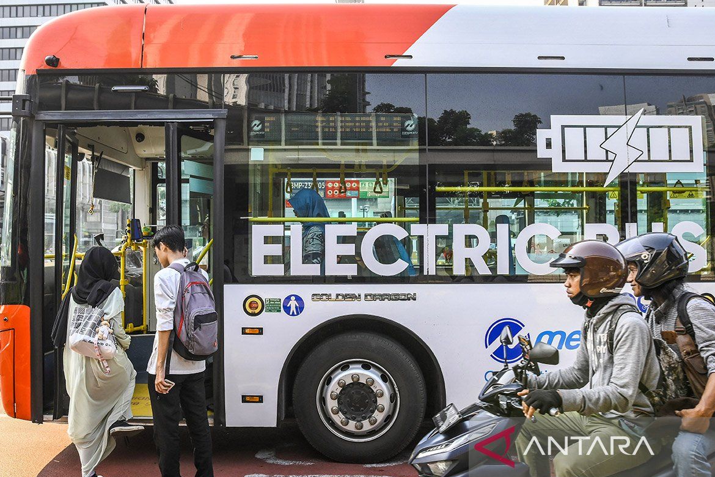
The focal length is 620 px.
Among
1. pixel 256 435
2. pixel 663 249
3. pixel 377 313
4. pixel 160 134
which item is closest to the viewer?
pixel 663 249

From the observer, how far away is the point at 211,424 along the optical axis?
4913 mm

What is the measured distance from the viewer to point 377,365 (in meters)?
4.87

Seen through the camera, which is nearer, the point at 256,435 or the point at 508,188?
the point at 508,188

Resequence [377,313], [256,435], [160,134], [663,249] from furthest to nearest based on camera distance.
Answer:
[160,134], [256,435], [377,313], [663,249]

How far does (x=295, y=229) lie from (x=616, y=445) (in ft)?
10.0

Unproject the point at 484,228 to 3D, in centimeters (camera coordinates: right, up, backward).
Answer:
(101, 8, -488)

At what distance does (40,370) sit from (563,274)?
13.9 feet

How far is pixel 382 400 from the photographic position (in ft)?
15.9

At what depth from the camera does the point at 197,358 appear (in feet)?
13.0

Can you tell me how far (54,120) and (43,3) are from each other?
8499 centimetres

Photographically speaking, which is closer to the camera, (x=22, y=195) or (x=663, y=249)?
(x=663, y=249)

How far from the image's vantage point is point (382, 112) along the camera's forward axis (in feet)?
16.3

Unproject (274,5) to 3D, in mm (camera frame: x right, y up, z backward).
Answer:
(-690, 1937, -5122)

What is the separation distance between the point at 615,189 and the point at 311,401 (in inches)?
116

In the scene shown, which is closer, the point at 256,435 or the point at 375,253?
the point at 375,253

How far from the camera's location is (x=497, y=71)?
500cm

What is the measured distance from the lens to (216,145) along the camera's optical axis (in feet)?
16.3

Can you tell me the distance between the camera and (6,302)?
16.1 ft

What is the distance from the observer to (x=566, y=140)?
4.93 meters

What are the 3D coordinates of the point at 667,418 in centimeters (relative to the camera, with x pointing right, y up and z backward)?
(126, -73, -251)

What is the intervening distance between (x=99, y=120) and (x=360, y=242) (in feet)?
7.65

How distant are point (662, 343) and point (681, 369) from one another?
0.44 feet
